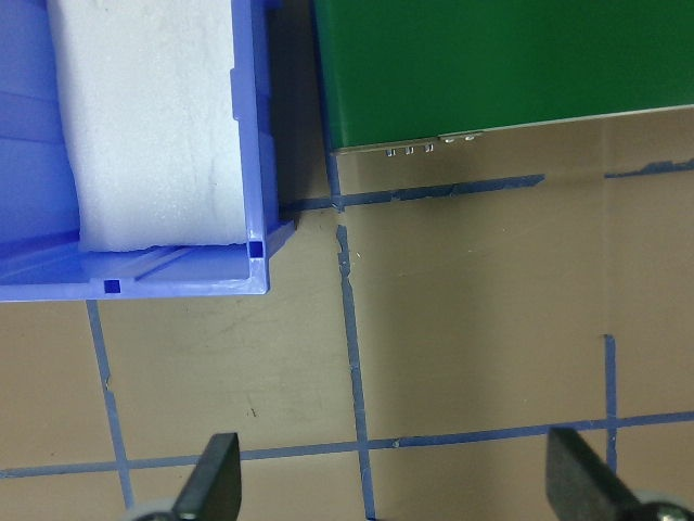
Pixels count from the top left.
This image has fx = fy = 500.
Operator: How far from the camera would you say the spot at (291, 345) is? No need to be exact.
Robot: Depth: 18 inches.
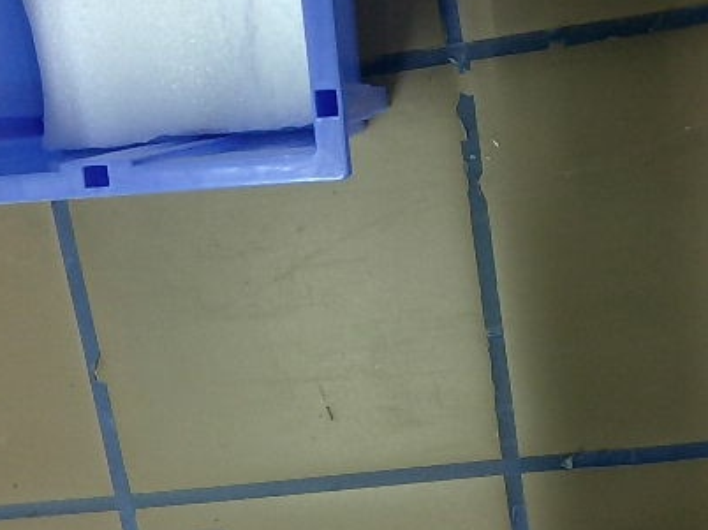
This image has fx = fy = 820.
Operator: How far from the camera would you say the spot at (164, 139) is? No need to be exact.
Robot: Depth: 17 inches.
